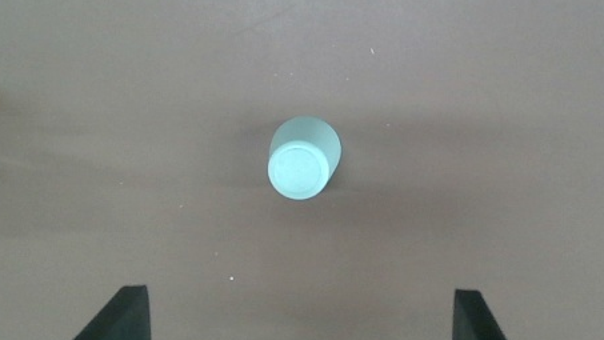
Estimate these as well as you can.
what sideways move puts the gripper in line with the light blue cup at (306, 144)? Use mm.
Just about 18 mm left.
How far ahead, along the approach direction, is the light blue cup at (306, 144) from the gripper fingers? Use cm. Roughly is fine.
31 cm from the fingertips.
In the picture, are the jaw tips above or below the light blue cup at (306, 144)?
In the picture, the jaw tips are below the light blue cup at (306, 144).
